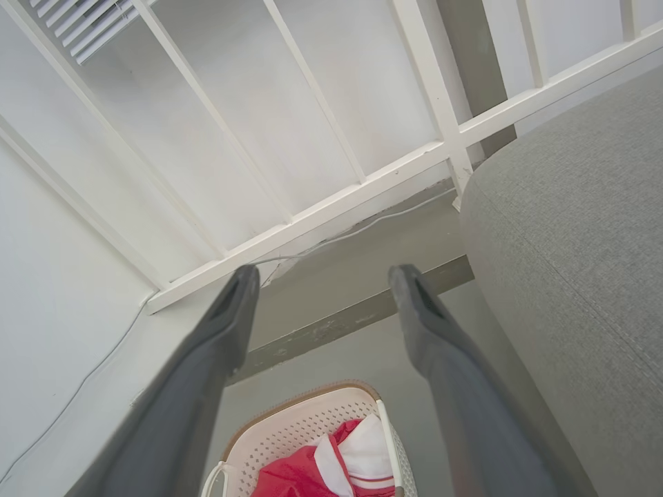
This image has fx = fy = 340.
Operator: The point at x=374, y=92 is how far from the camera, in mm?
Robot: 905 millimeters
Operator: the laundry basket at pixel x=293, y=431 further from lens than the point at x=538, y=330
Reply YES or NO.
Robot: YES
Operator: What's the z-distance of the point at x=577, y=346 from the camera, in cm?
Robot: 24.9 centimeters
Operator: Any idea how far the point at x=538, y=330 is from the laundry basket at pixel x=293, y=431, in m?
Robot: 0.434 meters
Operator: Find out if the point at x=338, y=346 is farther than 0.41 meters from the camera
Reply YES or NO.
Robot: YES
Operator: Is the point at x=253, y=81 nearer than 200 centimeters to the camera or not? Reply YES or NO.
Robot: YES
